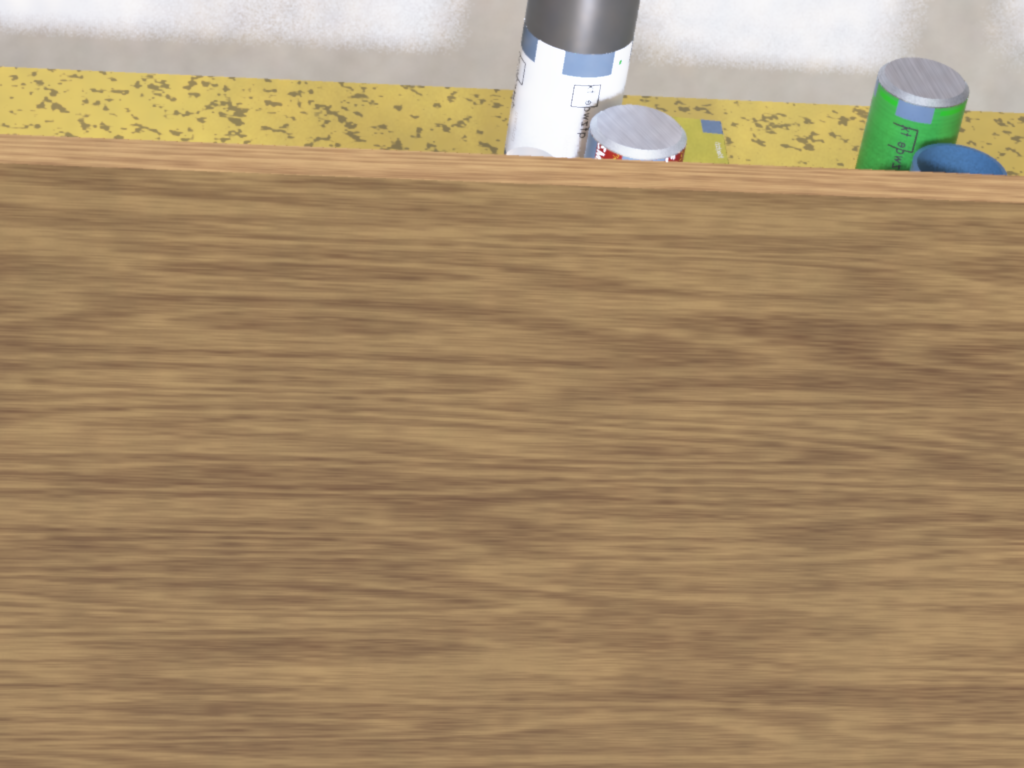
<question>Tell me if point (321, 402) is nearer to the camera than 3 ft.
(1) No (2) Yes</question>
<answer>(1)</answer>
<question>By what amount is point (635, 72) deeper than point (431, 727)?
(1) 2 ft (2) 4 ft (3) 6 ft</question>
<answer>(2)</answer>
<question>Point (574, 536) to point (528, 119), how far?
(1) 6 ft (2) 3 ft (3) 12 ft</question>
<answer>(2)</answer>
<question>How far off is point (528, 119) from whoever took this picture?
(1) 6 ft (2) 3 ft (3) 11 ft</question>
<answer>(1)</answer>
<question>What is the distance between the camera and point (574, 536)?
(1) 12 ft (2) 2 ft (3) 7 ft (4) 4 ft</question>
<answer>(4)</answer>
<question>Tell me if point (751, 346) is farther away than point (1001, 105).
(1) Yes (2) No</question>
<answer>(2)</answer>
<question>Can you measure point (321, 402) to point (1001, 105)?</question>
<answer>5 ft.</answer>
<question>Please estimate how far point (431, 727) lies from point (635, 72).
(1) 2 ft (2) 4 ft</question>
<answer>(2)</answer>
